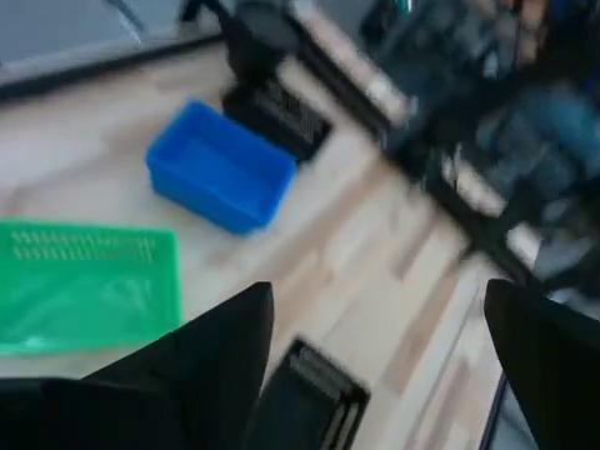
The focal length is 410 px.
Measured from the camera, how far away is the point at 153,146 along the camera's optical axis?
18.05 inches

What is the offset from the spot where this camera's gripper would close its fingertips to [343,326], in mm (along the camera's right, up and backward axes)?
(38, -118, -438)

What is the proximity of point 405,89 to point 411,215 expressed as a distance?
197.5cm

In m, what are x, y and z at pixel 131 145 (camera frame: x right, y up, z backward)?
(-0.209, 0.099, -0.532)

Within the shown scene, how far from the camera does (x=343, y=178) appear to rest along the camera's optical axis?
2.263ft

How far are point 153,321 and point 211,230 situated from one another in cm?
13.6

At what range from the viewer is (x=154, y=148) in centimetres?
46.1

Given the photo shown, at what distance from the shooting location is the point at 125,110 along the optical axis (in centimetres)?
55.3

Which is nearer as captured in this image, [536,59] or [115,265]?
[115,265]

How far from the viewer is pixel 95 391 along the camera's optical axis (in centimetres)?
4.4

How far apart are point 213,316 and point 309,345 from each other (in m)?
0.441

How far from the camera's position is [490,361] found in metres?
0.645

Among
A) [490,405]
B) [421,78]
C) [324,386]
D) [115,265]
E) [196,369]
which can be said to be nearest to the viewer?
[196,369]

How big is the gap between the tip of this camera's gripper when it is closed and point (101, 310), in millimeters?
388

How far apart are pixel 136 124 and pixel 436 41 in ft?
9.229

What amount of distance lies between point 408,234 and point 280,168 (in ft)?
0.908

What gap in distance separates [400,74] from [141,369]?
8.971 ft

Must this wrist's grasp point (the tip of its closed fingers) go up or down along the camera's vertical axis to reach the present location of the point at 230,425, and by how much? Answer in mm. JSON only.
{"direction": "down", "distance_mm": 19}

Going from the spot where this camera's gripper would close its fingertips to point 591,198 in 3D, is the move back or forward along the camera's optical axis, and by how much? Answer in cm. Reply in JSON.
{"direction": "forward", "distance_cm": 13.4}

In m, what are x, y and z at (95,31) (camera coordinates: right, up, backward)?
(-0.785, 0.749, -1.655)

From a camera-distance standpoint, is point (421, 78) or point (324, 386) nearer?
point (324, 386)

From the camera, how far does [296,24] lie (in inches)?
26.76

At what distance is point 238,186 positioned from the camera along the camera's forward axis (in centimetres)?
56.0

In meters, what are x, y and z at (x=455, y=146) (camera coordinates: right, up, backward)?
(0.277, 0.139, -0.696)

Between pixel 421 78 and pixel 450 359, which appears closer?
pixel 450 359

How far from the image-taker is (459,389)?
0.585 m

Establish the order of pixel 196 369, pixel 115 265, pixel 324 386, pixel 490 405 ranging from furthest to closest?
pixel 490 405
pixel 324 386
pixel 115 265
pixel 196 369
